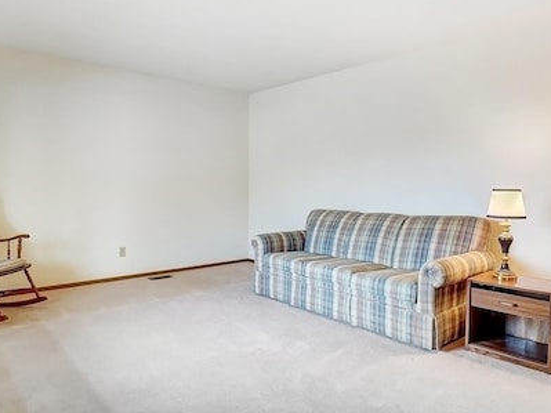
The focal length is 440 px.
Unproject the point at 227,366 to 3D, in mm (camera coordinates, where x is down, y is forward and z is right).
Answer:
(979, 2803, -285)

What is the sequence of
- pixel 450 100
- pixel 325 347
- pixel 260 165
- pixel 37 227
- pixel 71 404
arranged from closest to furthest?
pixel 71 404 < pixel 325 347 < pixel 450 100 < pixel 37 227 < pixel 260 165

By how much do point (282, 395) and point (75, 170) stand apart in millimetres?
3746

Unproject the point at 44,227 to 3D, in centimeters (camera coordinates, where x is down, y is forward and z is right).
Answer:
(20, 488, -242)

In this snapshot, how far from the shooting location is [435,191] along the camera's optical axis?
13.3 ft

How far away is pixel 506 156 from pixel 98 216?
4354 mm

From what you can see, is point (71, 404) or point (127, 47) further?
point (127, 47)

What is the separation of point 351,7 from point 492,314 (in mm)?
2540

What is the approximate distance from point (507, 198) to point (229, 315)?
242 cm

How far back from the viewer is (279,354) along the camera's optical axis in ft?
9.77

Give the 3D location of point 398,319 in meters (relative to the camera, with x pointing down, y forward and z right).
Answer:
(0.83, 3.19, 0.91)

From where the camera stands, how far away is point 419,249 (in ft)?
12.1

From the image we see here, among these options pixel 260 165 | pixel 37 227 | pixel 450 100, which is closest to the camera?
pixel 450 100

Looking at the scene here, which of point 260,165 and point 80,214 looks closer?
point 80,214

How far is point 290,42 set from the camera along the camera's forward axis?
4025mm

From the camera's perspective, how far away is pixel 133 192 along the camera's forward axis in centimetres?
547

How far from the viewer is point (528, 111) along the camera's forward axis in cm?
336

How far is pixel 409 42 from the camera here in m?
3.89

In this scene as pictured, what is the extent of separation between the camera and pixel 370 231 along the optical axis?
4.17m

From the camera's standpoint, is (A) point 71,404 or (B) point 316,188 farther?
(B) point 316,188

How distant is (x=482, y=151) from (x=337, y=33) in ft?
5.43

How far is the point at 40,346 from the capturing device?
324 cm

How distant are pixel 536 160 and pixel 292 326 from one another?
7.79 feet
